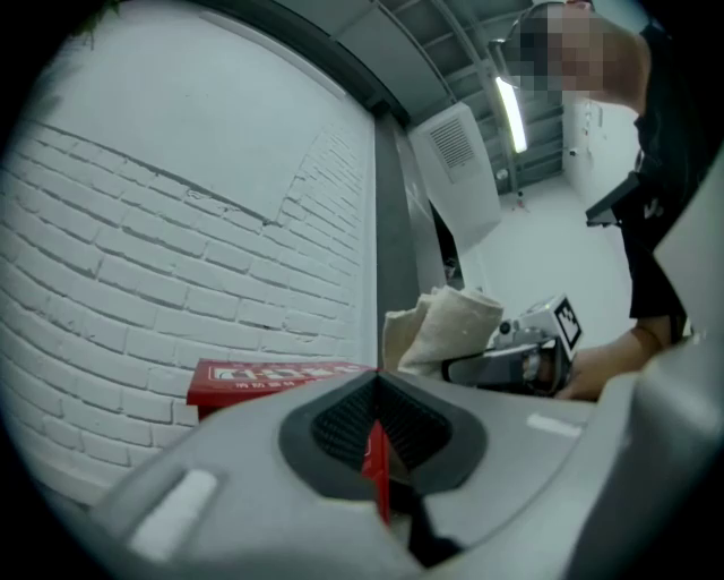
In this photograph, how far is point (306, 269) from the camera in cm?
53.1

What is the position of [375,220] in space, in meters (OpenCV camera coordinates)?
(0.043, -0.364, 0.875)

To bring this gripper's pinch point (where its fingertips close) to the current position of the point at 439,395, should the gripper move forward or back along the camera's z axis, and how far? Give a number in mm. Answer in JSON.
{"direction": "back", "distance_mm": 40}

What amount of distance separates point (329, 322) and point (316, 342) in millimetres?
84

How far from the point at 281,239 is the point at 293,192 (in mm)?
213

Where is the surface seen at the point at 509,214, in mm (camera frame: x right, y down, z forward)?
(2494, -1290, 2330)

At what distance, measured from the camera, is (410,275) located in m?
0.647

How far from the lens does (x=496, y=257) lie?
2.387 meters

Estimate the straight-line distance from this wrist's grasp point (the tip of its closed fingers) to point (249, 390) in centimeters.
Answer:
17.2

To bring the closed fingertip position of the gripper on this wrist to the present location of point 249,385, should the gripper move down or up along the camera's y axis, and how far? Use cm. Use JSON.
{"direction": "down", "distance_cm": 6.8}

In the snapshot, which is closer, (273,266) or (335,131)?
(273,266)

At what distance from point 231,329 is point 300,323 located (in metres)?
0.187

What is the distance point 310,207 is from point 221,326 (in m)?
0.501

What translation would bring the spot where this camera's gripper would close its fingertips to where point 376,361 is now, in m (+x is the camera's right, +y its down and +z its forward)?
(0.027, 0.223, 0.498)

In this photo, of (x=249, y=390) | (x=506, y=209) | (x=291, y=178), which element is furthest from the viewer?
(x=506, y=209)

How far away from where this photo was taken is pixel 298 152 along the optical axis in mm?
598

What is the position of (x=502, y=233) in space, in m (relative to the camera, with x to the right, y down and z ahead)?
(2.299, -0.922, 2.368)

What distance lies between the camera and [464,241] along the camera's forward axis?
270.0 centimetres

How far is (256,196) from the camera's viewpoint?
43.6cm

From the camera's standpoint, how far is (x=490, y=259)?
2440 mm

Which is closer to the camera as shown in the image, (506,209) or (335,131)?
(335,131)

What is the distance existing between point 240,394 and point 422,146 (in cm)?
231.7

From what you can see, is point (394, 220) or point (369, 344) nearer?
point (369, 344)

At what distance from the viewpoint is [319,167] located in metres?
0.684

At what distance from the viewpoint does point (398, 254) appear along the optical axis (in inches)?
28.07

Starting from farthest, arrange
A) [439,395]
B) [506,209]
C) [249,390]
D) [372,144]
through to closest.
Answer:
1. [506,209]
2. [372,144]
3. [249,390]
4. [439,395]

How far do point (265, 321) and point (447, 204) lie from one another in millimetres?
2593
